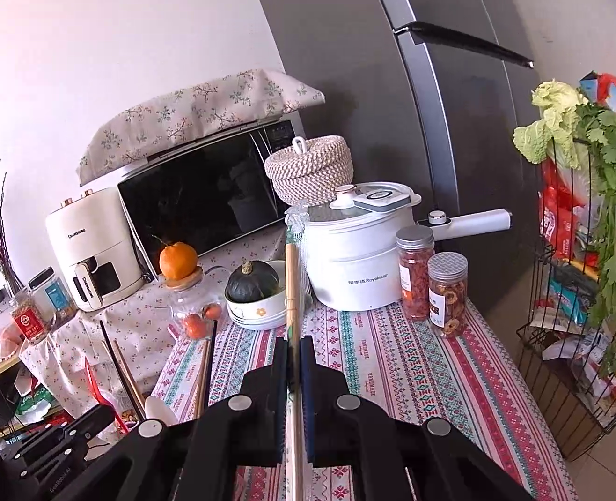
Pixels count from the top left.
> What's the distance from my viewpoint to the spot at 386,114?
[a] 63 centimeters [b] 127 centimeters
[a] 63 centimeters
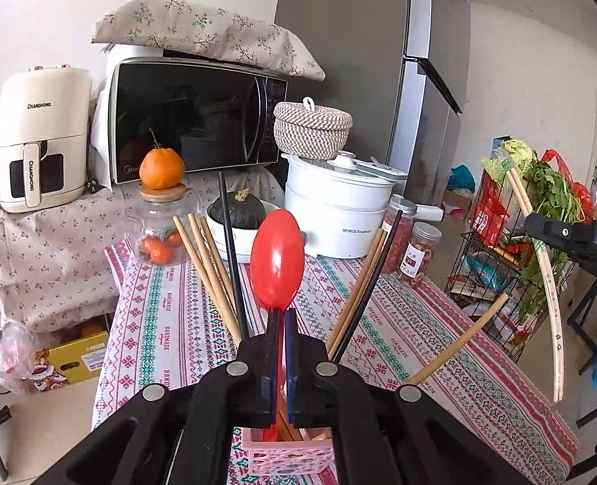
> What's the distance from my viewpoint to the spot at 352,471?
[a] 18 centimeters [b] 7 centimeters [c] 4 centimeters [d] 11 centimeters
[c] 4 centimeters
